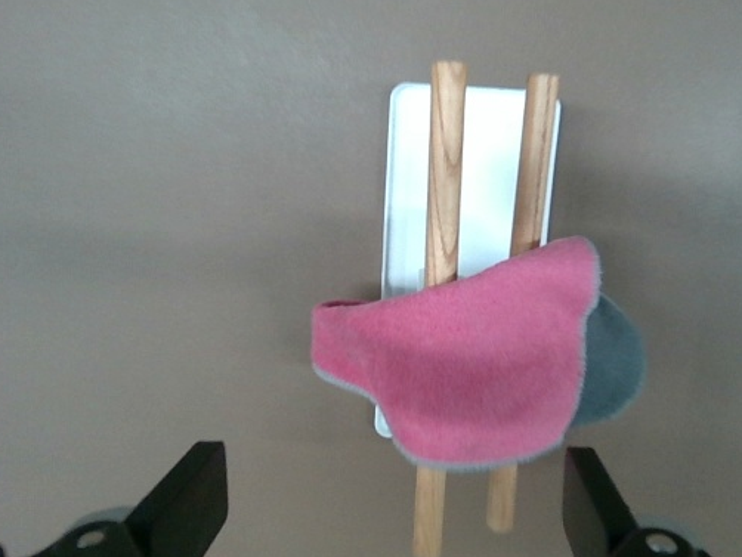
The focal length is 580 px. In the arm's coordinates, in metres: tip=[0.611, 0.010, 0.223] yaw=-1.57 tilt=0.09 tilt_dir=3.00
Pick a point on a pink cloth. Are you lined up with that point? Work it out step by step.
Pink cloth: pixel (473, 362)
Going straight down, the gripper lands at: (412, 366)
Offset right in the picture ≈ 0.027 m
Offset up in the picture ≈ 0.001 m
Picture right, in the arm's axes = (cos(yaw), sin(yaw)) = (cos(-1.57), sin(-1.57)) = (0.001, -1.000)
Picture up, in the arm's axes = (-sin(yaw), cos(yaw)) = (1.000, 0.001)
Move = offset right · picture right + offset up · picture up = 0.027 · (0.001, -1.000) + 0.001 · (1.000, 0.001) = (0.001, -0.027) m
Target = tip + move = (0.611, 0.010) + (0.001, -0.027) = (0.612, -0.017) m
Distance to move = √(0.001² + (-0.027)²) = 0.027 m
Lined up (within 0.02 m)? 0.027 ≥ 0.02, so no
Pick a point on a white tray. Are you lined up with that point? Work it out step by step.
White tray: pixel (492, 108)
Going straight down, the gripper lands at: (412, 366)
Offset right in the picture ≈ 0.047 m
Offset up in the picture ≈ 0.120 m
Picture right, in the arm's axes = (cos(yaw), sin(yaw)) = (cos(-1.57), sin(-1.57)) = (0.001, -1.000)
Picture up, in the arm's axes = (-sin(yaw), cos(yaw)) = (1.000, 0.001)
Move = offset right · picture right + offset up · picture up = 0.047 · (0.001, -1.000) + 0.120 · (1.000, 0.001) = (0.120, -0.047) m
Target = tip + move = (0.611, 0.010) + (0.120, -0.047) = (0.731, -0.037) m
Distance to move = √(0.120² + (-0.047)²) = 0.129 m
Lined up (within 0.02 m)? 0.129 ≥ 0.02, so no
